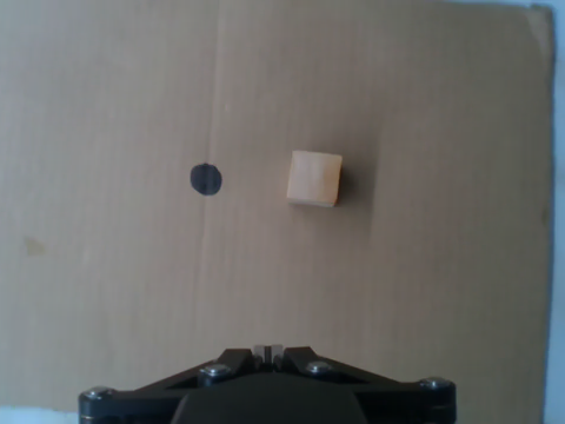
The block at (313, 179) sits 32.2 cm from the camera.
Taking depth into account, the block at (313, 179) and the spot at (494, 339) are 15.4 cm apart.
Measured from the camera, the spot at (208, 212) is 34.6 cm away.
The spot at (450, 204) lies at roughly 34.7 cm from the camera.
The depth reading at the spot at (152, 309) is 34.1 cm.
